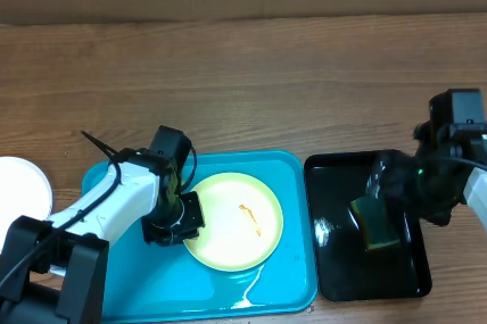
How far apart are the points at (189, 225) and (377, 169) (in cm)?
29.5
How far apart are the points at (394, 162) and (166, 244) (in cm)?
37.2
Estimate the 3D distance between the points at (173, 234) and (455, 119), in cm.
43.3
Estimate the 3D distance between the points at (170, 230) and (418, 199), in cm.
36.7
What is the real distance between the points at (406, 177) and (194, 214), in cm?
32.2
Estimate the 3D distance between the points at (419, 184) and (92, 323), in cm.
45.6
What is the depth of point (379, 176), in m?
0.75
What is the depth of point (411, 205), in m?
0.73
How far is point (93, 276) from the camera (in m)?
0.47
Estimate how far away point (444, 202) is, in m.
0.73
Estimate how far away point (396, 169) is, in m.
0.73
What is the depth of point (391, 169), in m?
0.73
